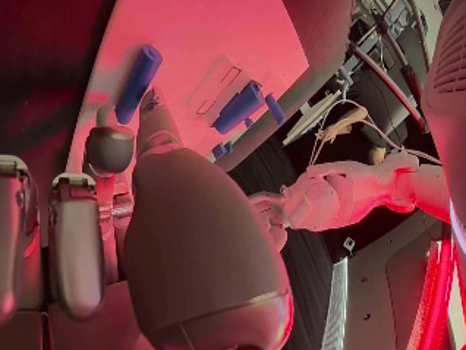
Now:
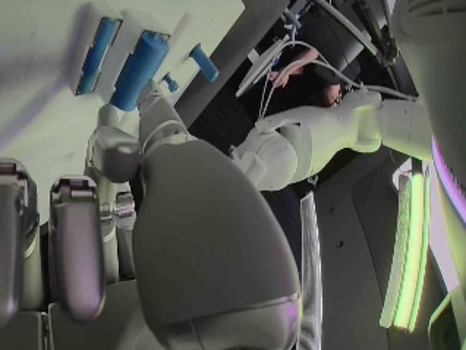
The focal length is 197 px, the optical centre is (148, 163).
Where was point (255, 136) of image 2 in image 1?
[305, 179]
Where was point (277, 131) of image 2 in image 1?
[324, 178]
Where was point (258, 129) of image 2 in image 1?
[309, 174]
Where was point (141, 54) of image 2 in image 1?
[244, 93]
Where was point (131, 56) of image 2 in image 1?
[236, 92]
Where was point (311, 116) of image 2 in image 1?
[355, 169]
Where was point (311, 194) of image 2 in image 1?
[345, 260]
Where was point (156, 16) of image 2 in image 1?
[251, 66]
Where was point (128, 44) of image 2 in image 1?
[236, 83]
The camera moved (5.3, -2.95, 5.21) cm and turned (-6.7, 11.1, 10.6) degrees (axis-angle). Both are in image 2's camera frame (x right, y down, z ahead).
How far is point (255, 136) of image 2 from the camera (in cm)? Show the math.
In image 1: (305, 179)
Lens distortion: too large to triangulate
Depth ≈ 33.0 cm
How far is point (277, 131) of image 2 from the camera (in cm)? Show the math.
In image 1: (324, 178)
Lens distortion: too large to triangulate
Depth ≈ 31.7 cm
